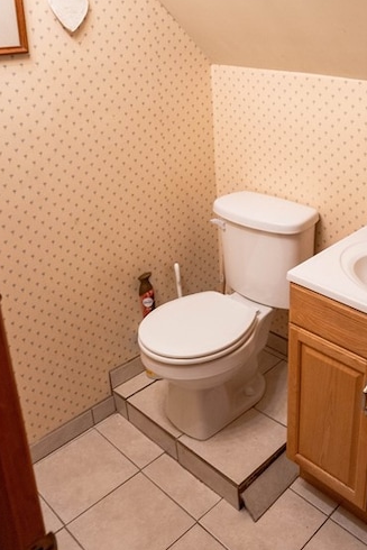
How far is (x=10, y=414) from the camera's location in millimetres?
621

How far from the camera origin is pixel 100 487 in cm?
210

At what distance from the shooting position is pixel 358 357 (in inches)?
59.1

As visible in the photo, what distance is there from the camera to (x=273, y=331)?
253 centimetres

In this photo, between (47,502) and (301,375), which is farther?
(47,502)

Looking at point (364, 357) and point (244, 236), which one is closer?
point (364, 357)

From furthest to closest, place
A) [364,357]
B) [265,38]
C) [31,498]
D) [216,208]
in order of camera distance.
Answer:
[216,208] > [265,38] > [364,357] > [31,498]

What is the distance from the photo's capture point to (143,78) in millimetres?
1986

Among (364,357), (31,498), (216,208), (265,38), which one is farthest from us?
(216,208)

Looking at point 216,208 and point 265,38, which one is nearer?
point 265,38

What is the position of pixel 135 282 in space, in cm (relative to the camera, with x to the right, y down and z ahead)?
(-20, 2, 232)

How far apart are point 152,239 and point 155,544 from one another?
3.57 ft

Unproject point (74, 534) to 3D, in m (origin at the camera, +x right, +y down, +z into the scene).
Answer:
(-0.35, 0.83, 1.95)

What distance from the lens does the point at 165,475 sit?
2116 mm

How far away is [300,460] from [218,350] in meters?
0.45

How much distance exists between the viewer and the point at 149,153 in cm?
213

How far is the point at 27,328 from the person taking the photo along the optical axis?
2.03 metres

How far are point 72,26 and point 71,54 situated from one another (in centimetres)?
10

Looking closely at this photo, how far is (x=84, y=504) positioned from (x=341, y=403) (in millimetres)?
998

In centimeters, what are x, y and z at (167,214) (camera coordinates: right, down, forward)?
(-7, -27, 232)

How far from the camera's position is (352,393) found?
5.16 ft

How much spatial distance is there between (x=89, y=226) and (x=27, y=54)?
0.68m

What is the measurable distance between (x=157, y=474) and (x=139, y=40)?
64.5 inches
